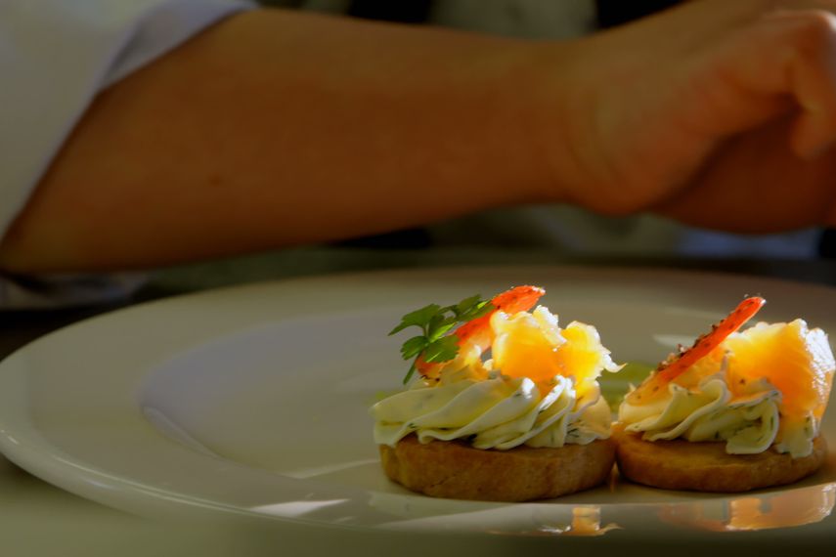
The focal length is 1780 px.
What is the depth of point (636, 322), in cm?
59.1
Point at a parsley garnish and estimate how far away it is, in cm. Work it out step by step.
Location: (437, 330)
Opposite edges: (403, 356), (486, 300)
Size in the image = √((486 − 403)² + (356 − 300)²) = 100 px
Actual size ≈ 2.6 cm
Distance from the camera = focal length × actual size ÷ size in the image = 1780 × 2.6 ÷ 100 = 46.3 cm
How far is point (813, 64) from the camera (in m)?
0.582
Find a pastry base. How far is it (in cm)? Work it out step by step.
Location: (498, 469)
Opposite edges: (381, 465), (611, 469)
Size in the image = √((611 − 381)² + (469 − 465)²) = 230 px
Actual size ≈ 5.7 cm
Distance from the camera = focal length × actual size ÷ size in the image = 1780 × 5.7 ÷ 230 = 44.1 cm
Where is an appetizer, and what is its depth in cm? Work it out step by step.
Location: (499, 402)
Opposite edges: (372, 412), (599, 394)
Size in the image = √((599 − 372)² + (412 − 394)²) = 228 px
Actual size ≈ 5.8 cm
Distance from the camera = focal length × actual size ÷ size in the image = 1780 × 5.8 ÷ 228 = 45.3 cm
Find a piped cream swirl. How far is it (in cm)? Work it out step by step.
Location: (493, 413)
Opposite edges: (371, 413), (609, 413)
Size in the image = 609 − 371 = 238 px
Actual size ≈ 6.1 cm
Distance from the camera = focal length × actual size ÷ size in the image = 1780 × 6.1 ÷ 238 = 45.6 cm
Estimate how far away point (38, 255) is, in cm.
65.8
